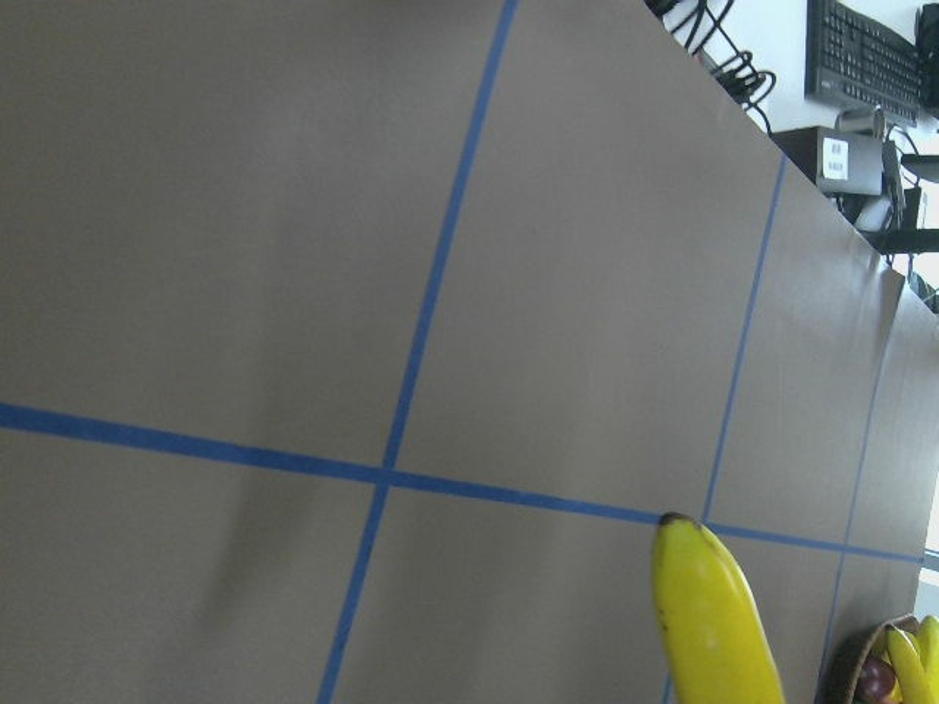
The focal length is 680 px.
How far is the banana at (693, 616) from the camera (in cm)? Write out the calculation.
Real size ~ 3.4 cm
Opposite edges: (659, 626), (753, 601)
Apparent size = sqrt((753 - 659)**2 + (626 - 601)**2) = 97 px
Distance from the camera = focal length * real size / apparent size = 680 * 3.4 / 97 = 23.8 cm
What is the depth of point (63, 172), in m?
0.287
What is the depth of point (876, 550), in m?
1.005
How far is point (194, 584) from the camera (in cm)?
34.0
